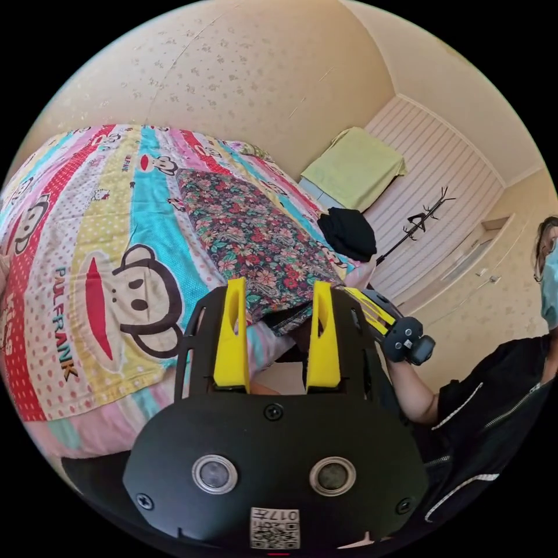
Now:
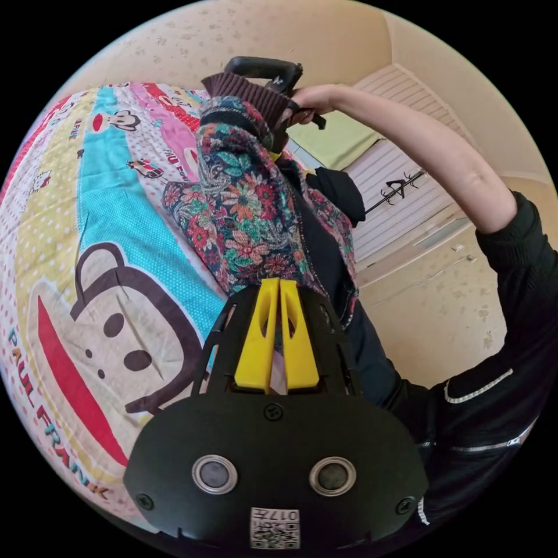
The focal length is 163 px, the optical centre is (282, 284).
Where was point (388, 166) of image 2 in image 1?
[408, 202]
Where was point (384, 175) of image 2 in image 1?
[405, 212]
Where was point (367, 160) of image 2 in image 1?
[387, 198]
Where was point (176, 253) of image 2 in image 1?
[186, 256]
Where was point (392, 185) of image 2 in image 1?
[413, 220]
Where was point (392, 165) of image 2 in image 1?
[411, 200]
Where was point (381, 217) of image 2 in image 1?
[407, 254]
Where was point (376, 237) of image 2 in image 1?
[403, 275]
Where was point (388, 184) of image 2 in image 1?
[410, 220]
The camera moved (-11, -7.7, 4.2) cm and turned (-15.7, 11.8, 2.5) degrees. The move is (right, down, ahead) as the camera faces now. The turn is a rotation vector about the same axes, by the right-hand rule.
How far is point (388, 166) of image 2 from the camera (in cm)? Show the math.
Match in image 1: (408, 202)
Lens distortion: too large to triangulate
Depth by eye ~ 178.3 cm
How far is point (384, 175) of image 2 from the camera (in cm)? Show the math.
Match in image 1: (405, 212)
Lens distortion: too large to triangulate
Depth by eye ~ 189.0 cm
